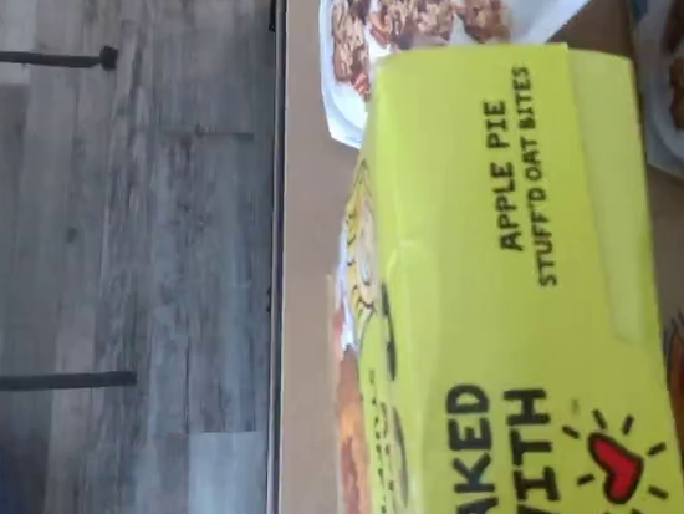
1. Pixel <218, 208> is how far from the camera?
Approx. 1061mm
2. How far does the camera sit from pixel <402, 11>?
Approx. 226mm
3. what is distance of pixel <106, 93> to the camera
Approx. 1097mm
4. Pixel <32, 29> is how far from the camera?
Approx. 1119mm
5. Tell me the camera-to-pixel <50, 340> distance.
Approx. 978mm
